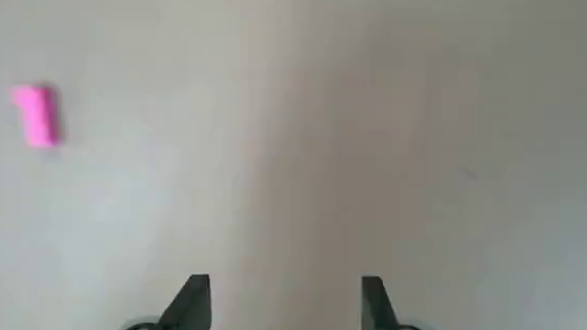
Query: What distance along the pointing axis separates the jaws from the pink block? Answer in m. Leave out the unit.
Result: 0.110
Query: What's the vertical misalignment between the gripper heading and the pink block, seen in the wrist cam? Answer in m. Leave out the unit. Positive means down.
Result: -0.075
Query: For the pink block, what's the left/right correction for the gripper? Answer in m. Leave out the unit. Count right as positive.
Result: -0.168
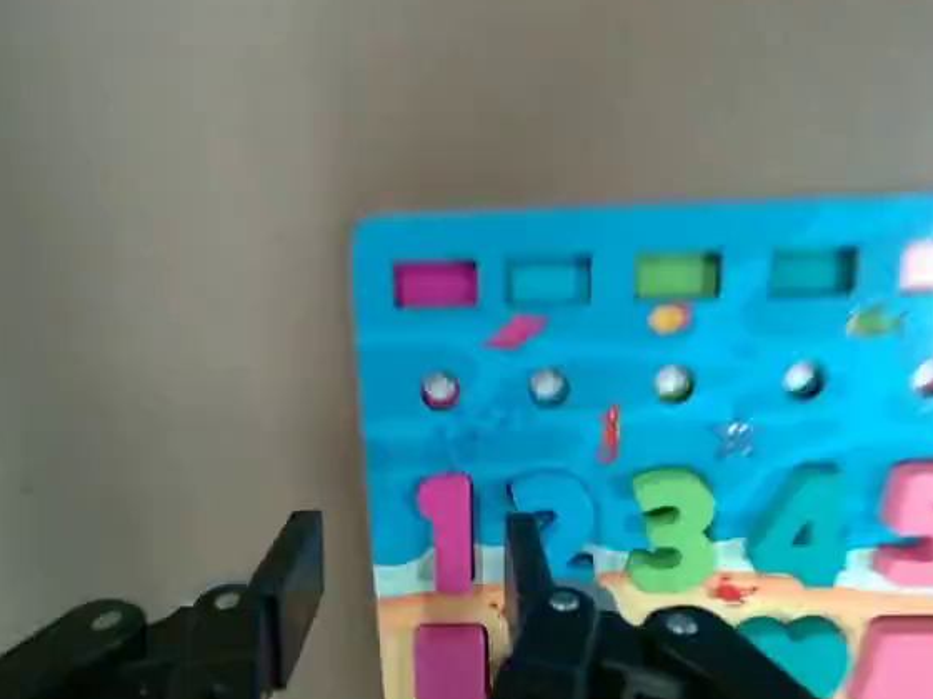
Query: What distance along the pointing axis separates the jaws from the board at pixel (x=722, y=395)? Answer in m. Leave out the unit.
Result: 0.030
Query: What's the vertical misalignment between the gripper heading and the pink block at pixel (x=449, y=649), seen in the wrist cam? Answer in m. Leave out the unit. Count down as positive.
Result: +0.050
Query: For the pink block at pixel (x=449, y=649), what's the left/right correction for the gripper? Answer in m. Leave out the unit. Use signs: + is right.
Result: +0.008
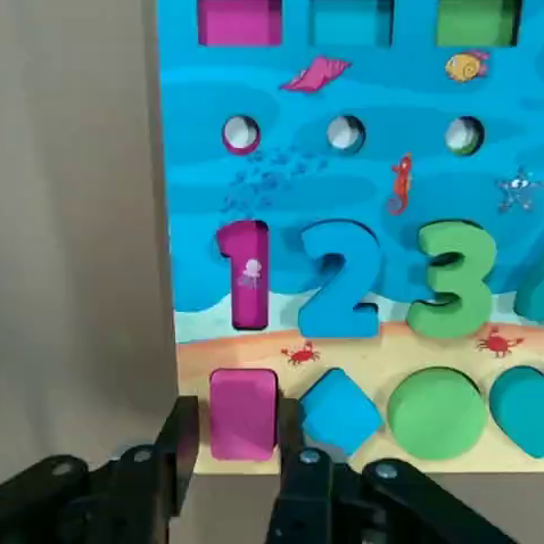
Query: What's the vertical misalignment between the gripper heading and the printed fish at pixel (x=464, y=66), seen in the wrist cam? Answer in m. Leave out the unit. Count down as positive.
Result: -0.119
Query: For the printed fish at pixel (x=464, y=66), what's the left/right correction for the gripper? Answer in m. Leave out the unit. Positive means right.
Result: +0.072
